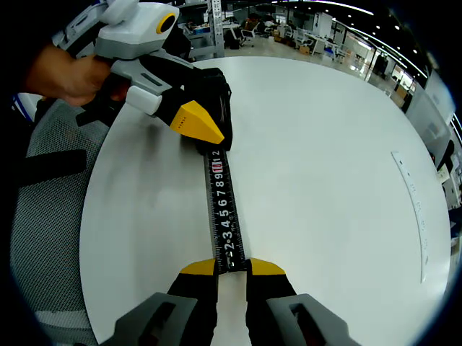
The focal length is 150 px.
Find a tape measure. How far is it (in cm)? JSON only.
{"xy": [229, 256], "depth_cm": 10.8}
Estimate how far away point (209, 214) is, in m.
0.147
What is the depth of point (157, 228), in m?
0.143
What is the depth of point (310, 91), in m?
0.244
